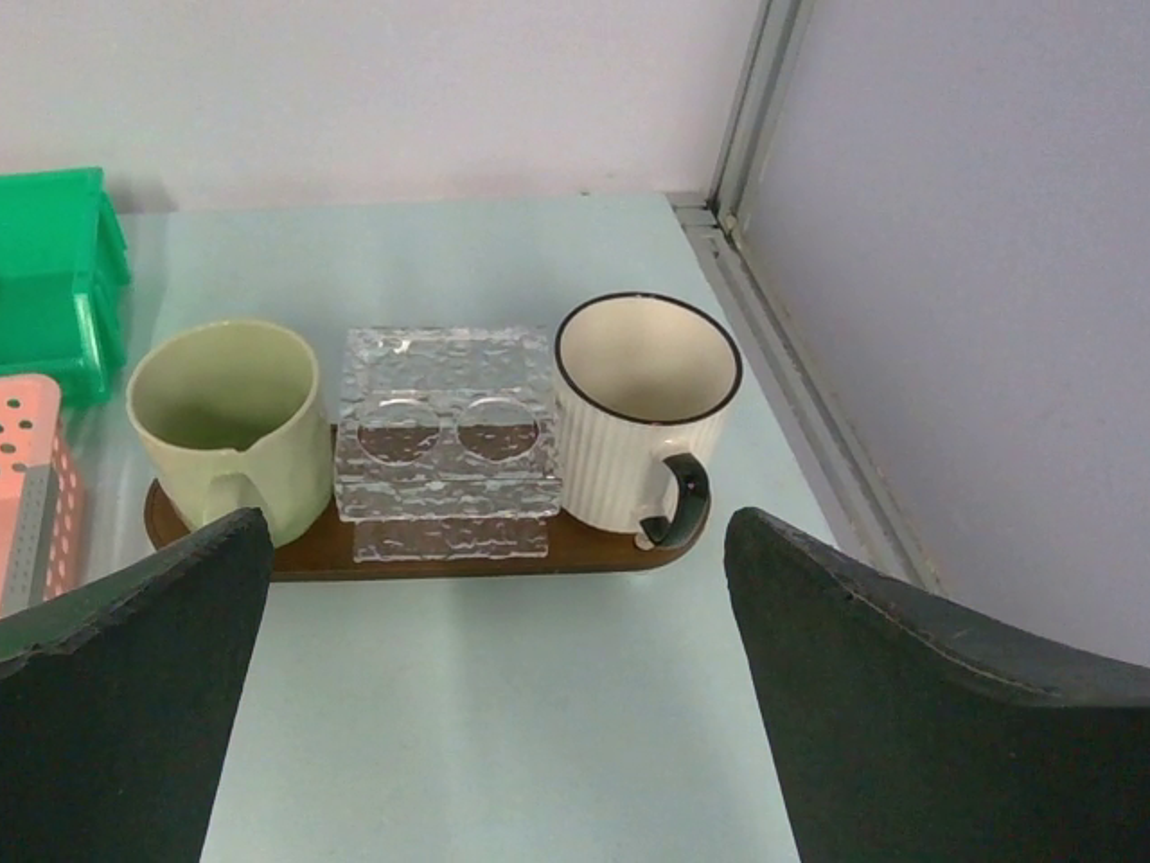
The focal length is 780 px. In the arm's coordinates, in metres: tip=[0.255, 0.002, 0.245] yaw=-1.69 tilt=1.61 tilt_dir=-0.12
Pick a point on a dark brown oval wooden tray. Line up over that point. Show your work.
Dark brown oval wooden tray: pixel (290, 551)
Where the gripper would land: (494, 849)
Error right in the image ~ -0.104 m
Error up in the image ~ 0.132 m
Image right, in the arm's axes = (cos(yaw), sin(yaw)) = (cos(-1.69), sin(-1.69)) = (-0.119, -0.993)
Image up, in the arm's axes = (-sin(yaw), cos(yaw)) = (0.993, -0.119)
Move = error right * image right + error up * image up = -0.104 * (-0.119, -0.993) + 0.132 * (0.993, -0.119) = (0.143, 0.088) m
Target = tip + move = (0.255, 0.002) + (0.143, 0.088) = (0.398, 0.090) m
Distance to move = sqrt(0.143**2 + 0.088**2) = 0.168 m
Lined up already (within 0.02 m)? 0.168 >= 0.02, so no
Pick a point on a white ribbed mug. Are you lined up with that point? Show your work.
White ribbed mug: pixel (638, 448)
Where the gripper would land: (494, 849)
Error right in the image ~ 0.064 m
Error up in the image ~ 0.137 m
Image right, in the arm's axes = (cos(yaw), sin(yaw)) = (cos(-1.69), sin(-1.69)) = (-0.119, -0.993)
Image up, in the arm's axes = (-sin(yaw), cos(yaw)) = (0.993, -0.119)
Move = error right * image right + error up * image up = 0.064 * (-0.119, -0.993) + 0.137 * (0.993, -0.119) = (0.128, -0.080) m
Target = tip + move = (0.255, 0.002) + (0.128, -0.080) = (0.383, -0.078) m
Distance to move = sqrt(0.128**2 + (-0.080)**2) = 0.151 m
Lined up (within 0.02 m)? 0.151 >= 0.02, so no
